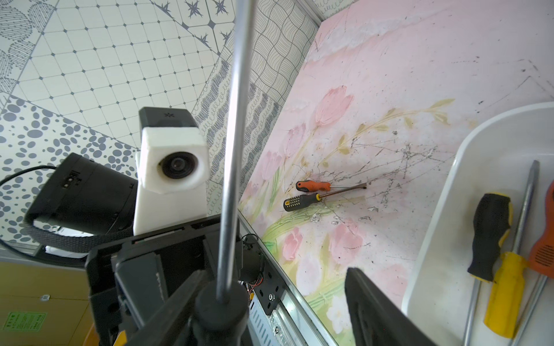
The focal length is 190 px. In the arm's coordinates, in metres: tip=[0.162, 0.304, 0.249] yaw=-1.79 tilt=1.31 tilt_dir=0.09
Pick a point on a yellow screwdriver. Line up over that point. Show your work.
Yellow screwdriver: pixel (501, 296)
Where the gripper would land: (425, 315)
Gap right in the picture ≈ 0.061 m
Gap up in the picture ≈ 0.012 m
Picture right, in the arm's axes = (cos(yaw), sin(yaw)) = (cos(-1.79), sin(-1.79)) = (-0.217, -0.976)
Picture up, in the arm's axes = (-sin(yaw), cos(yaw)) = (0.976, -0.217)
Move = gap right · picture right + gap up · picture up = 0.061 · (-0.217, -0.976) + 0.012 · (0.976, -0.217) = (-0.002, -0.062) m
New position = tip + move = (0.162, 0.304) + (-0.002, -0.062) = (0.160, 0.242) m
Length of the move = √((-0.002)² + (-0.062)²) = 0.062 m
Lined up to begin with (within 0.02 m)? 0.062 ≥ 0.02, so no
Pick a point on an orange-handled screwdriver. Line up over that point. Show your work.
Orange-handled screwdriver: pixel (304, 185)
Where the gripper would land: (425, 315)
Gap right in the picture ≈ -0.139 m
Gap up in the picture ≈ 0.230 m
Picture right, in the arm's axes = (cos(yaw), sin(yaw)) = (cos(-1.79), sin(-1.79)) = (-0.217, -0.976)
Picture up, in the arm's axes = (-sin(yaw), cos(yaw)) = (0.976, -0.217)
Move = gap right · picture right + gap up · picture up = -0.139 · (-0.217, -0.976) + 0.230 · (0.976, -0.217) = (0.255, 0.086) m
New position = tip + move = (0.162, 0.304) + (0.255, 0.086) = (0.417, 0.390) m
Length of the move = √(0.255² + 0.086²) = 0.269 m
Lined up to begin with (within 0.02 m)? 0.269 ≥ 0.02, so no
